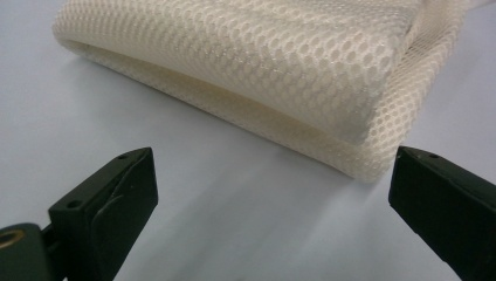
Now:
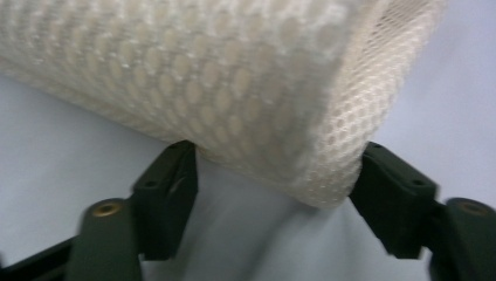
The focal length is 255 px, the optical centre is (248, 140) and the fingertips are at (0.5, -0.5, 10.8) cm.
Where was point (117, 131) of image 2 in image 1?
[191, 117]
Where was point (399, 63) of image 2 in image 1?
[422, 79]
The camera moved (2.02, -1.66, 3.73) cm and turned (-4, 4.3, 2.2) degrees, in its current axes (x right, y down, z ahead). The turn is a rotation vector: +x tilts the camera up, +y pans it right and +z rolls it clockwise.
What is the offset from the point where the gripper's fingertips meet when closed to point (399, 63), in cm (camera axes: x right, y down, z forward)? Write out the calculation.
Match in image 1: (422, 79)
Lens distortion: small
Corrected for the turn = (422, 79) rotated by (4, -4.3, -2.2) degrees = (396, 57)
Parallax in y = 57 - 63 = -6 px, too small to triangulate
Depth ≈ 9.4 cm
Right of the camera = (x - centre x) · depth / focal length = (399 - 248) · 9.4 / 255 = 5.6 cm
Down from the camera = (y - centre y) · depth / focal length = (63 - 140) · 9.4 / 255 = -2.8 cm
From the fingertips = (right, down, depth) - fingertips = (5.6, -2.8, 9.4) - (0.5, -0.5, 10.8) = (5.1, -2.3, -1.4) cm
If I closed now, would that point be between the fingertips? no
